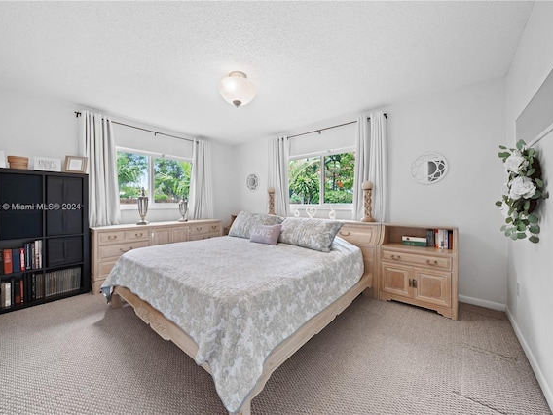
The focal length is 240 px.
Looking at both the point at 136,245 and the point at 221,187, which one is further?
the point at 221,187

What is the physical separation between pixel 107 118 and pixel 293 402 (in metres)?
3.99

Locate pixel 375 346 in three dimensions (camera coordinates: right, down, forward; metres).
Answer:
(0.80, 1.13, 1.97)

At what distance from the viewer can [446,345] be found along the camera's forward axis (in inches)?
78.4

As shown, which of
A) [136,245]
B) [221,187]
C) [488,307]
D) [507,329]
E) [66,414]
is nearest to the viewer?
[66,414]

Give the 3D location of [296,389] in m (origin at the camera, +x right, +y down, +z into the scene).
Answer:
(0.12, 1.14, 1.50)

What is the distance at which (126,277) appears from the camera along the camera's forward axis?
2231 millimetres

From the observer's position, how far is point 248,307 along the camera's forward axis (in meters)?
1.35

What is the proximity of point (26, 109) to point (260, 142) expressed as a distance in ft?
10.9

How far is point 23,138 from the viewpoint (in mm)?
2754

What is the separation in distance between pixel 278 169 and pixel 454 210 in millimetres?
2579

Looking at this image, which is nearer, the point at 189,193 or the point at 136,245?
the point at 136,245

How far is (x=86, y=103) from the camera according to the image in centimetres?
303

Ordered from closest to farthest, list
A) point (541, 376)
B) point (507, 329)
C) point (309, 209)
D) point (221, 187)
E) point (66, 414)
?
1. point (66, 414)
2. point (541, 376)
3. point (507, 329)
4. point (309, 209)
5. point (221, 187)

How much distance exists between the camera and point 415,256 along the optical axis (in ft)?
8.73

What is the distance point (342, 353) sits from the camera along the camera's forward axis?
6.13ft

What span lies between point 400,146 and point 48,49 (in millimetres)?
3815

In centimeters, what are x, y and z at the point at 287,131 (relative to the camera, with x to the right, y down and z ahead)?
(19, -137, 428)

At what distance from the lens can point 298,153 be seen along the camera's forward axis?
4.19m

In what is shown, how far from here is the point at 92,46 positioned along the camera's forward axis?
6.34 ft

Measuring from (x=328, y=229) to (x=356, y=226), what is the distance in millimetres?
589

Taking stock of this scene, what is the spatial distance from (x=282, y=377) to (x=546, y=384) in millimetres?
1555

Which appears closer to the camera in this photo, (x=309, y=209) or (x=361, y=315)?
(x=361, y=315)
